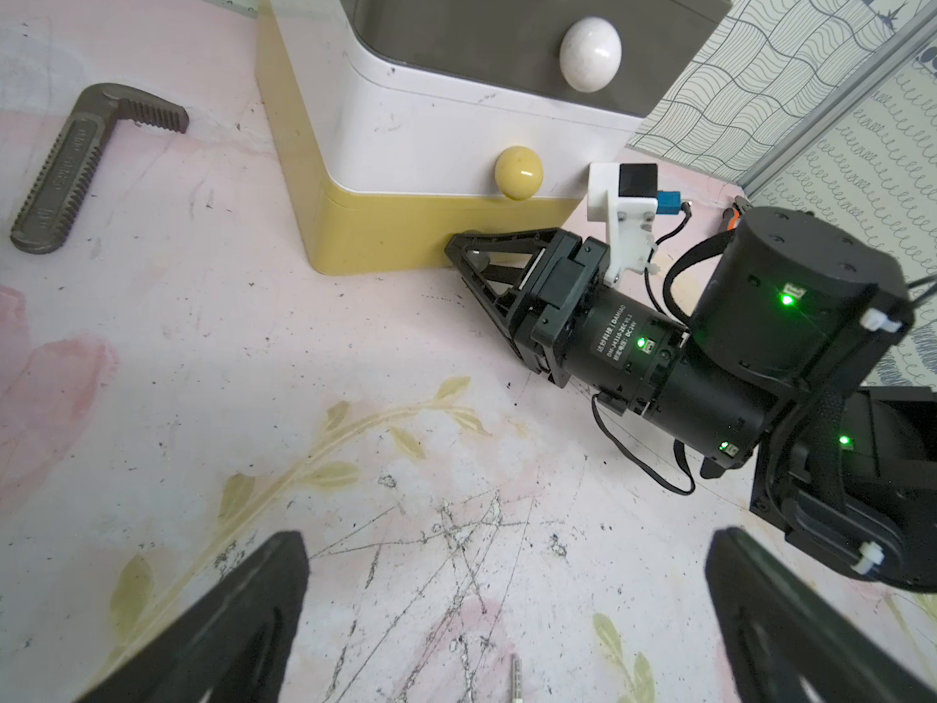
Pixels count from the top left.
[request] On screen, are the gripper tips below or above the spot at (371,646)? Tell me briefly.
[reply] In the image, the gripper tips are above the spot at (371,646).
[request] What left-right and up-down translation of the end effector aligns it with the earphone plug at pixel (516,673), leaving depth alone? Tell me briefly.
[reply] The offset is 0.5 centimeters to the right and 16.4 centimeters down.
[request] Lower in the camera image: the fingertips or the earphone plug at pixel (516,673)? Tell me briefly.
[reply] The earphone plug at pixel (516,673) is lower in the camera image.
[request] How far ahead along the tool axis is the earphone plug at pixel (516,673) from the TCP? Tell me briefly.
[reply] Around 5.4 centimeters to go.
